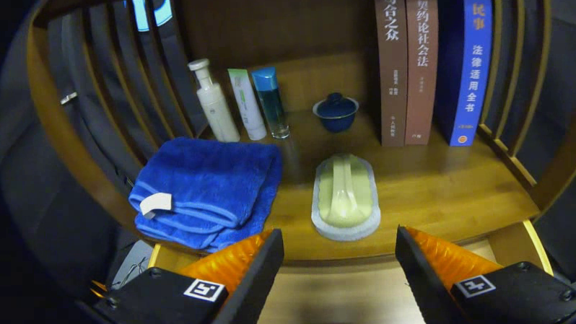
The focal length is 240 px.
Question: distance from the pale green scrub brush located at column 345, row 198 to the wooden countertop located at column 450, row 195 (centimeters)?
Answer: The Euclidean distance from the pale green scrub brush located at column 345, row 198 to the wooden countertop located at column 450, row 195 measures 13.3 centimetres.

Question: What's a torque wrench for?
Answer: Tightening bolts to a set torque

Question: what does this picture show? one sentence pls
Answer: A two-fingered gripper faces a wooden surface with a blue towel, some toiletries, a pale green handled object, a small blue lidded pot and a few books.

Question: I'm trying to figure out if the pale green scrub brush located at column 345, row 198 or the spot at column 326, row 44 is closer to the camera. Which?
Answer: In the depth comparison of the pale green scrub brush located at column 345, row 198 and the spot at column 326, row 44, the closer one is the pale green scrub brush located at column 345, row 198.

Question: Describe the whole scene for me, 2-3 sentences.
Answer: A wooden surface holds a folded blue towel on the left, with a white pump bottle, a tube and a blue-capped bottle behind it. A pale green object with a handle sits near the middle, with a small dark blue lidded pot behind it and three upright books to the right. Two black gripper fingers with orange parts and square markers reach in from the bottom.

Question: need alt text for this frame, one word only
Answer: Tabletop

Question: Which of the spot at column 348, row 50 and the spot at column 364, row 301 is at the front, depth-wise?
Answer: In this photo, of the spot at column 348, row 50 and the spot at column 364, row 301, the one closer to the camera is the spot at column 364, row 301.

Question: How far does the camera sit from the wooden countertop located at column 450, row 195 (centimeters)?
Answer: The estimated depth of the wooden countertop located at column 450, row 195 from the camera is 22.8 centimetres.

